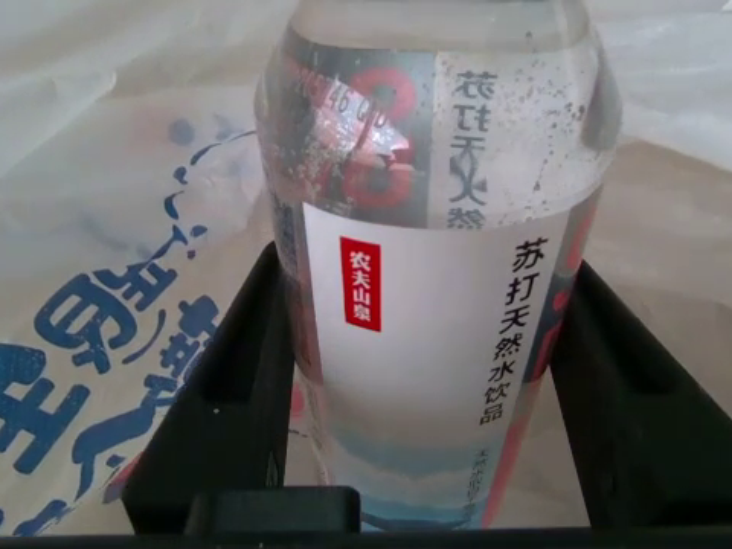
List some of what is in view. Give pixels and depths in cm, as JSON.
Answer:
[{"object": "bottle", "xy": [432, 229], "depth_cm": 6.9}]

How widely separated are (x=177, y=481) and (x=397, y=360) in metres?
0.04

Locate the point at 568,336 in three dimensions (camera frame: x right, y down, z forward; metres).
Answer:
(0.040, 0.012, 0.098)

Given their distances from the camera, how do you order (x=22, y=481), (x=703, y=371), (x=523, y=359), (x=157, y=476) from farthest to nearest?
1. (x=703, y=371)
2. (x=22, y=481)
3. (x=523, y=359)
4. (x=157, y=476)

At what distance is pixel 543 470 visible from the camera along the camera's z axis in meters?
0.17

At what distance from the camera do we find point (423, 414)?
0.299 feet

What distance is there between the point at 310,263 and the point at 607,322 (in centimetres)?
5.5

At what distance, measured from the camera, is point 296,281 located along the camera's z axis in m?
0.09

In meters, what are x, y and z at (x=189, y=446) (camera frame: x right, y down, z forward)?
(-0.025, 0.024, 0.070)

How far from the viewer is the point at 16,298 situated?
213 millimetres

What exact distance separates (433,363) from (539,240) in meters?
0.03

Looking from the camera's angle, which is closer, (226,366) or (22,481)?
(226,366)

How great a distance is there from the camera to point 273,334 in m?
0.09

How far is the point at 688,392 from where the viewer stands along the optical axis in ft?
0.25

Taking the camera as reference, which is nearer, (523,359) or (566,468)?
(523,359)

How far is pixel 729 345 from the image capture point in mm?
222

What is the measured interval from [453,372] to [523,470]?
0.11 metres

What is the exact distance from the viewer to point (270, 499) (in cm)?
6.3
